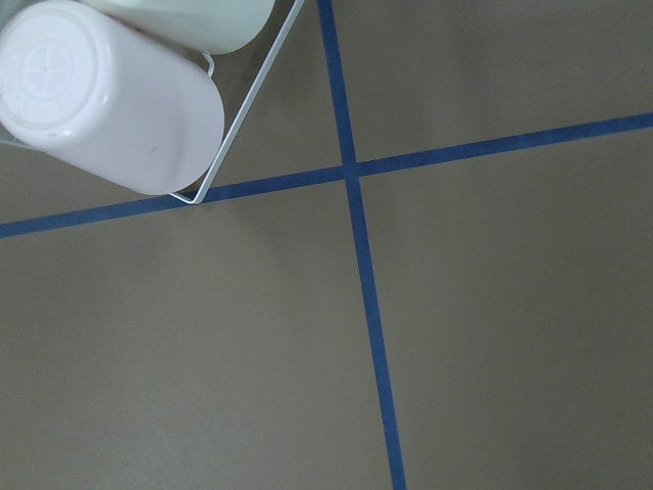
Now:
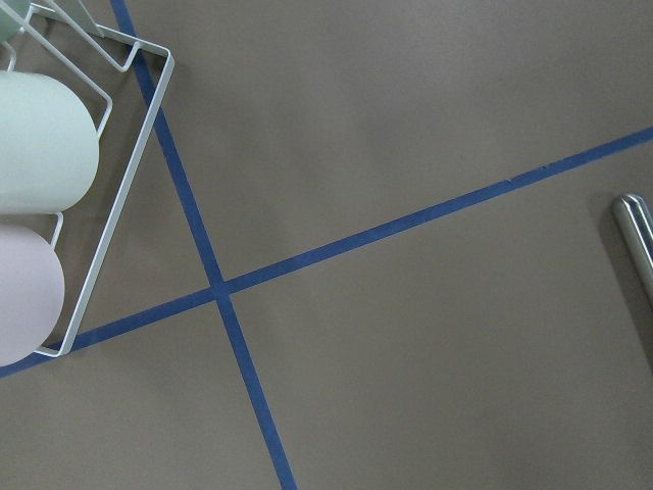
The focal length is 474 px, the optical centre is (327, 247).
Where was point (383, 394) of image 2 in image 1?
[493, 307]
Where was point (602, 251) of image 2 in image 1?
out of view
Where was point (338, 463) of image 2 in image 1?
[433, 362]
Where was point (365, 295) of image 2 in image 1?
[499, 204]
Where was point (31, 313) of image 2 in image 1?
[194, 145]
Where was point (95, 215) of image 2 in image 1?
[242, 72]
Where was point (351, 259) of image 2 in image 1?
[492, 164]
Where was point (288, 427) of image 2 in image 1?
[392, 317]
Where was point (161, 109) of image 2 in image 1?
out of view
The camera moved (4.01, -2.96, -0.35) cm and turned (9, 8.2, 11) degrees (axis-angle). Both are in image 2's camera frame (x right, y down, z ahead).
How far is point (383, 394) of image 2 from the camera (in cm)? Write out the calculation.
In image 1: (493, 307)
Lens distortion: small
With the camera's turn undone = (493, 307) rotated by (-9, -8.2, -11) degrees = (439, 354)
Parallax in x = 439 - 383 = 56 px
Pixels from centre = 439 - 327 = 112 px
Depth = (focal length * move right - pixels from centre * move ahead) / parallax = (474 * 4.01 - 112 * (-0.35)) / 56 = (1900.74 - (-39.2)) / 56 = 1939.94 / 56 = 34.6 cm
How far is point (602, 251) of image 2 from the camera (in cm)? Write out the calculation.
In image 1: out of view, so can't triangulate
Depth: about 36.8 cm
